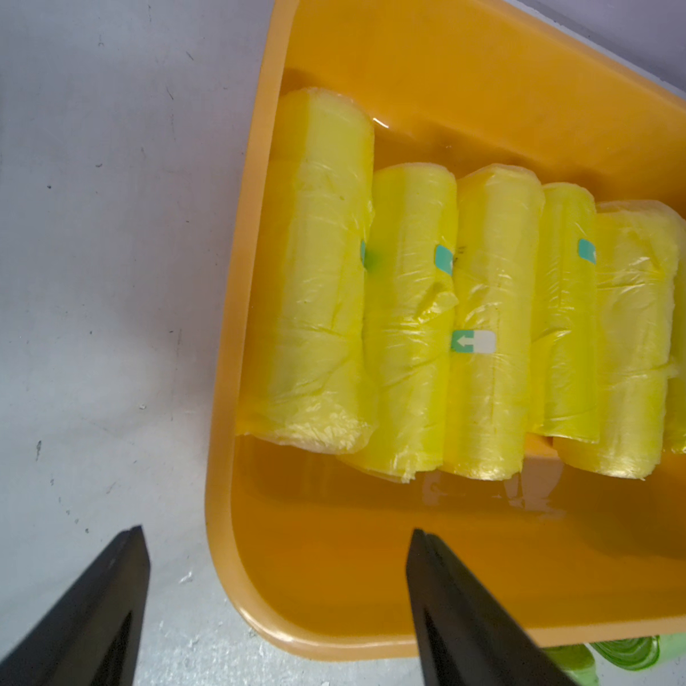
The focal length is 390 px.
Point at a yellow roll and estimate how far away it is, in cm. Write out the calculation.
Location: (307, 403)
Edges: (302, 447), (343, 96)
Span in the image = sqrt((343 - 302)**2 + (447 - 96)**2) = 353 px
Real span ~ 13.4 cm
Depth = focal length * real span / span in the image = 390 * 13.4 / 353 = 14.8 cm
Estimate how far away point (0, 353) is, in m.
0.159
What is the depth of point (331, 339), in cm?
14.9
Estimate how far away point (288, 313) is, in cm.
14.5
